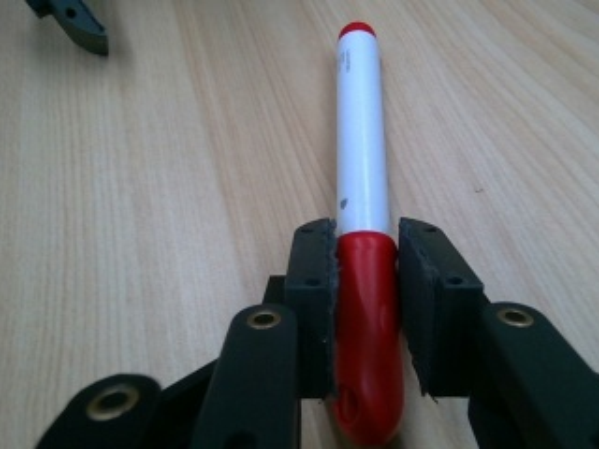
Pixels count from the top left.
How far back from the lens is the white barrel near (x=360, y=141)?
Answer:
4.4 in
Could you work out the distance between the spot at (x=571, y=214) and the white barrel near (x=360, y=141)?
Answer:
2.7 in
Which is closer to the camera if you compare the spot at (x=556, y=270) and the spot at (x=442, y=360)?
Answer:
the spot at (x=442, y=360)
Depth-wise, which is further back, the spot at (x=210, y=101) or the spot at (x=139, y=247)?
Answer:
the spot at (x=210, y=101)
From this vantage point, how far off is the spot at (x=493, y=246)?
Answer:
4.5 in
